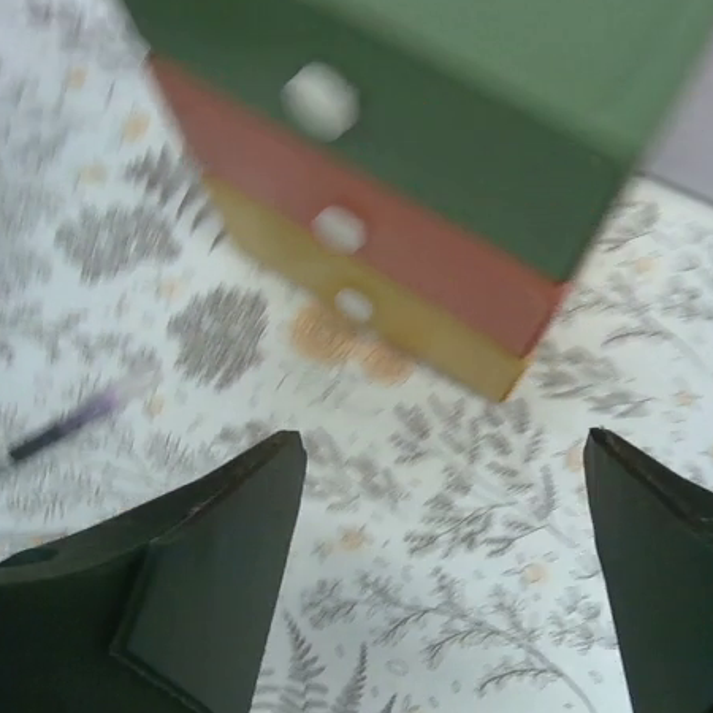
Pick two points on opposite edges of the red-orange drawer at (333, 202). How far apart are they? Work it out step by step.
Actual size ≈ 18.0 cm
Endpoints: (172, 111), (547, 324)
Size in pixels = √((547 − 172)² + (324 − 111)²) = 431 px
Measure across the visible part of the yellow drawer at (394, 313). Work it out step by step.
Actual size ≈ 17.8 cm
Endpoints: (220, 212), (514, 384)
Size in pixels = √((514 − 220)² + (384 − 212)²) = 341 px
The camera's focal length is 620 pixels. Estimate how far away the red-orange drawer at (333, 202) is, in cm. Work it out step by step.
Depth = focal length × actual size ÷ size in pixels = 620 × 18.0 ÷ 431 = 25.9 cm
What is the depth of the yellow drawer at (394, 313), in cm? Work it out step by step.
Depth = focal length × actual size ÷ size in pixels = 620 × 17.8 ÷ 341 = 32.4 cm
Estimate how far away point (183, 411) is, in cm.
34.2
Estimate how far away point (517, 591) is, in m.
0.324
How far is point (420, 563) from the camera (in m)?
0.325
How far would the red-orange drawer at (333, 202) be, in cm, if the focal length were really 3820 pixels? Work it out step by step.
Depth = focal length × actual size ÷ size in pixels = 3820 × 18.0 ÷ 431 = 159.5 cm
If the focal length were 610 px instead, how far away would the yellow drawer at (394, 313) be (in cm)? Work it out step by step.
Depth = focal length × actual size ÷ size in pixels = 610 × 17.8 ÷ 341 = 31.8 cm
